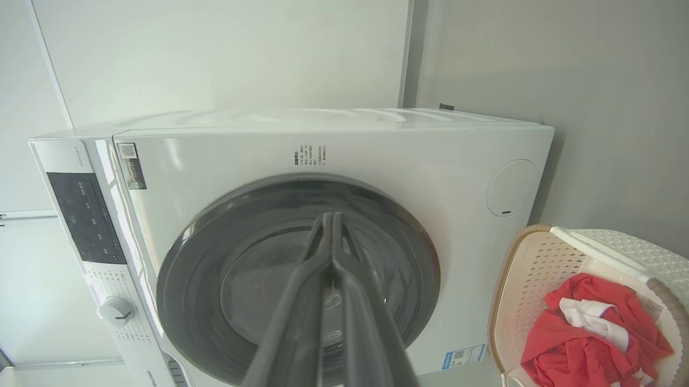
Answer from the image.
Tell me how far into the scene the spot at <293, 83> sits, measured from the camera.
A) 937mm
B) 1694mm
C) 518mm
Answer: A
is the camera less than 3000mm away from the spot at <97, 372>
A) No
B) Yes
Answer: B
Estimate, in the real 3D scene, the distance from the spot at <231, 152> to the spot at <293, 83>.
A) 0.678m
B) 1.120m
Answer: A
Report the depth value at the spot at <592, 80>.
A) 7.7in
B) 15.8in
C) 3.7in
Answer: B
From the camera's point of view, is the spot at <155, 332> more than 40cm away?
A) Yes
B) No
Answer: A
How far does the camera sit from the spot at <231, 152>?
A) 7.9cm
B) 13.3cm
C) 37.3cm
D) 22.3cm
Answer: C
